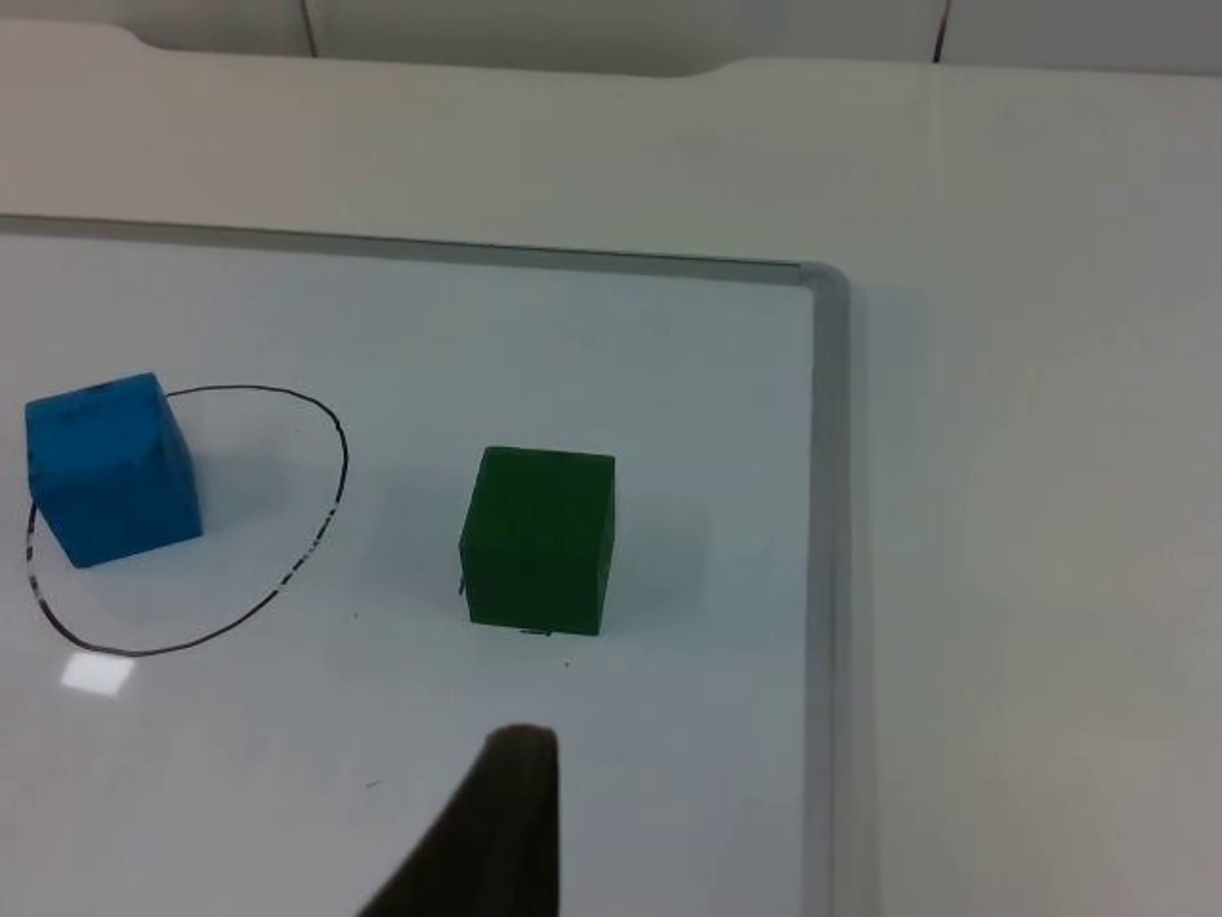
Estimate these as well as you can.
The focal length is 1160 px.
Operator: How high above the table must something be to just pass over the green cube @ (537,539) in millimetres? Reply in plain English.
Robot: Its top is 53 mm up.
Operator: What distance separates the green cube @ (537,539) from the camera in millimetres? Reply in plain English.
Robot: 395 mm, roughly.
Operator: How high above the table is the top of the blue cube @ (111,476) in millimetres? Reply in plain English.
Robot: Its top is 52 mm up.
